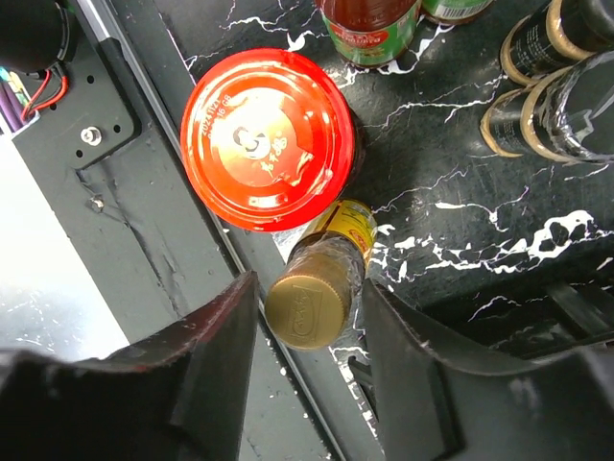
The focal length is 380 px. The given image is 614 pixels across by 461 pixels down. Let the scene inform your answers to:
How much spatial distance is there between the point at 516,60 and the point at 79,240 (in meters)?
0.347

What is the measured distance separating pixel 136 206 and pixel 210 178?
7.49 inches

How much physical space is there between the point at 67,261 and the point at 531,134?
0.354 metres

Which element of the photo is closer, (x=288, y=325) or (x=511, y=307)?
(x=288, y=325)

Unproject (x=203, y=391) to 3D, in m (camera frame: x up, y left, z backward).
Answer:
(-0.034, 0.023, -0.081)

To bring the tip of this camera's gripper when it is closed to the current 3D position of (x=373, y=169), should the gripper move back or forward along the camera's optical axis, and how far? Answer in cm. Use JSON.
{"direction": "forward", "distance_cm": 11.3}

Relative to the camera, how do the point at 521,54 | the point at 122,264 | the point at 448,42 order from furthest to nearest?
the point at 122,264, the point at 448,42, the point at 521,54

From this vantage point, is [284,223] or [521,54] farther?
[521,54]

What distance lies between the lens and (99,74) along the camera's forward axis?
275 millimetres

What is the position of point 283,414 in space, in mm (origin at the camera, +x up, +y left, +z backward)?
(-152, 23, -317)

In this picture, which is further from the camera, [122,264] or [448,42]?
[122,264]

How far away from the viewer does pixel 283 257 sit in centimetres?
29.1

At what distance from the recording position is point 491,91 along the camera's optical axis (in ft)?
0.782

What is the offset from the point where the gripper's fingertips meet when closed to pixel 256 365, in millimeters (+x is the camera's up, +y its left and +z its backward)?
(-89, 43, -162)

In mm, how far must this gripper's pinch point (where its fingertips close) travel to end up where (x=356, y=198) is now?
132

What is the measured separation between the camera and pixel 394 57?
232 mm

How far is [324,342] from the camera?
0.422 ft

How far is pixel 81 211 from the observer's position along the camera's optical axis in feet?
1.014

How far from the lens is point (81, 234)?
314 millimetres

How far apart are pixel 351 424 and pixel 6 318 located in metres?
0.334

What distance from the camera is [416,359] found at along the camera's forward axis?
2.65 inches

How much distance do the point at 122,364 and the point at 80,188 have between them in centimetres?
29.6

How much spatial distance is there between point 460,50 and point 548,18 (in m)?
0.076

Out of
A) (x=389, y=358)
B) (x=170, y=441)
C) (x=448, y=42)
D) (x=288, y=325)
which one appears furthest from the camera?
(x=448, y=42)

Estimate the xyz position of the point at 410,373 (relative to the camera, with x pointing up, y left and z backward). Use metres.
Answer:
(-0.026, -0.018, -0.069)

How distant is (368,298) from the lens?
0.123 m

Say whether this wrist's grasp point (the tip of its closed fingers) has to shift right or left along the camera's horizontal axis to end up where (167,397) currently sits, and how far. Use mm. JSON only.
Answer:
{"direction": "left", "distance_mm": 22}
